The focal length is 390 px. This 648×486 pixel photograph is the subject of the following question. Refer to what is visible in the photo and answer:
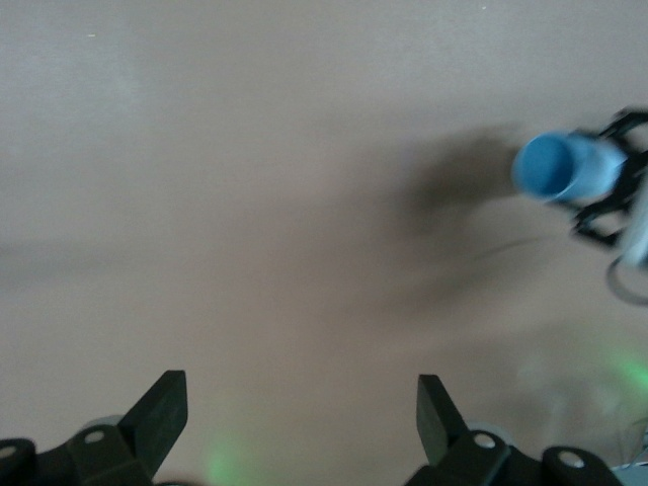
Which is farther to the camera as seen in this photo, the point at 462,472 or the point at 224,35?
the point at 224,35

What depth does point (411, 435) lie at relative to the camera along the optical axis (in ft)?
2.234

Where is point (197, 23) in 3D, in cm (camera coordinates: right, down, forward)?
(-13.6, -23.5, 40.9)

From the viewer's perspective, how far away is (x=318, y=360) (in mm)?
588

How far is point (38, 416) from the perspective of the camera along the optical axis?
21.07 inches

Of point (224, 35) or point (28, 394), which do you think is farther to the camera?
point (28, 394)

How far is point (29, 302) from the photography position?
0.478 metres

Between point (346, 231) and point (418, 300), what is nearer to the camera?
point (346, 231)

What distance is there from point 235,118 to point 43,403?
46.3cm

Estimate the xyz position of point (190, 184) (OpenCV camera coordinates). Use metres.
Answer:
(-0.162, -0.074, 0.465)

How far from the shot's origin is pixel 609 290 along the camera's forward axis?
0.648m

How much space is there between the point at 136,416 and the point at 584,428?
912 millimetres

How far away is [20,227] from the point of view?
44.6 cm

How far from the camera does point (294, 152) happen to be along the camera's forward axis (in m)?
0.474

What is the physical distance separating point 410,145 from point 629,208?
24.1 cm

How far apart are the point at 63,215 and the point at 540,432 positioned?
0.865 metres

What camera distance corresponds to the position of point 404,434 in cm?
67.7

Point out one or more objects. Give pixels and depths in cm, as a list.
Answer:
- cup [564, 167]: 42.7 cm
